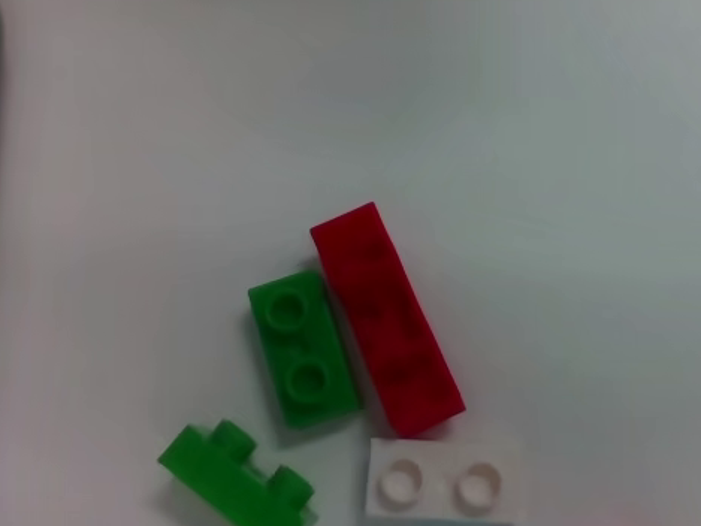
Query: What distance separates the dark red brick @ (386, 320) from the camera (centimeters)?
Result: 19 cm
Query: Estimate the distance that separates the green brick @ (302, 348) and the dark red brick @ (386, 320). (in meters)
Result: 0.02 m
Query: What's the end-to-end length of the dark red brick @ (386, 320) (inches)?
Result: 2 in
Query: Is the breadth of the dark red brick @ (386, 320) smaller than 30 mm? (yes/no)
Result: Yes
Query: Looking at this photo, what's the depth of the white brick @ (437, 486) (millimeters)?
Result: 179 mm
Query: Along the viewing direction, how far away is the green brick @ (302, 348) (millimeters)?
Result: 185 mm
